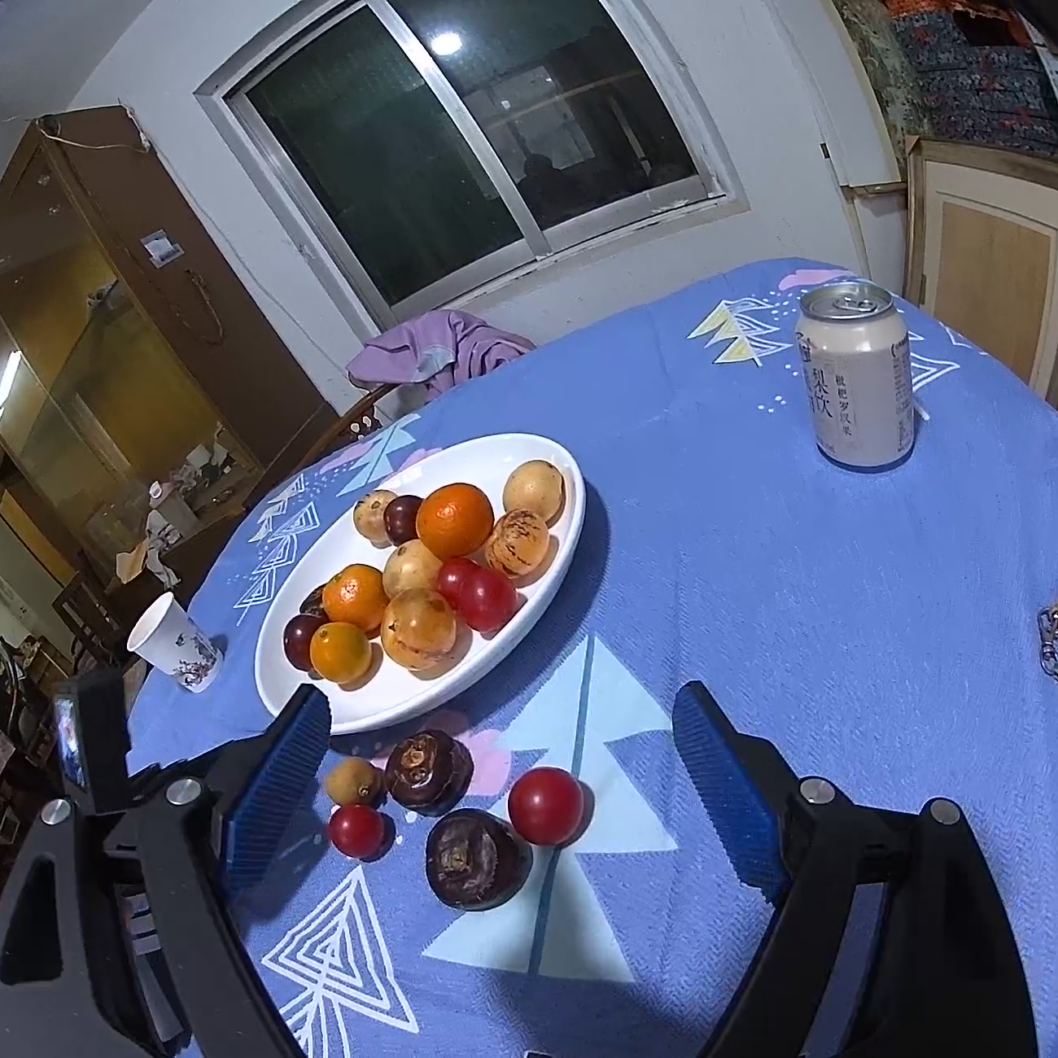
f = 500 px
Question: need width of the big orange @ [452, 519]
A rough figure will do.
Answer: 5 cm

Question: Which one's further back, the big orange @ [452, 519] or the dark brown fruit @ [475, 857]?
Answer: The big orange

